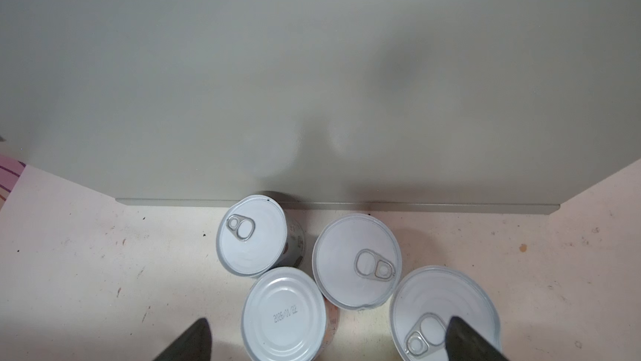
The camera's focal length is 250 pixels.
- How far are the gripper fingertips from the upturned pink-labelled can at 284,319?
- 12.9 centimeters, roughly.
